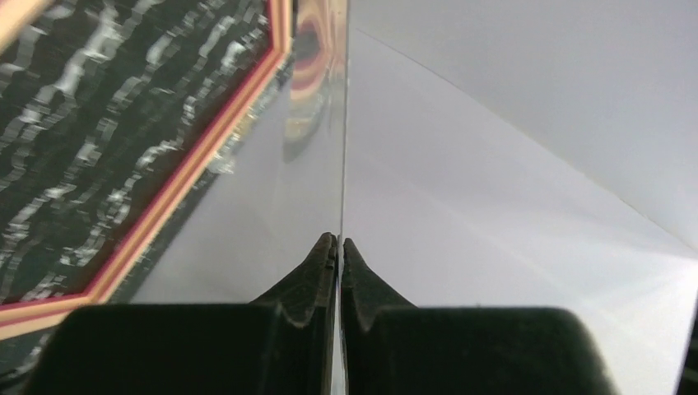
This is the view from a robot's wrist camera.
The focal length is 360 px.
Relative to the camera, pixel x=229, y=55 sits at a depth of 16.0 inches.
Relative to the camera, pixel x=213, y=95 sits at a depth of 16.9 inches.
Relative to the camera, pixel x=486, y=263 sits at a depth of 28.2 inches.
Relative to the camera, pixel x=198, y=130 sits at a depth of 17.6 inches.
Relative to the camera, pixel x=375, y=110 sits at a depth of 29.0 inches.
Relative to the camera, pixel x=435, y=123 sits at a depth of 29.5 inches.
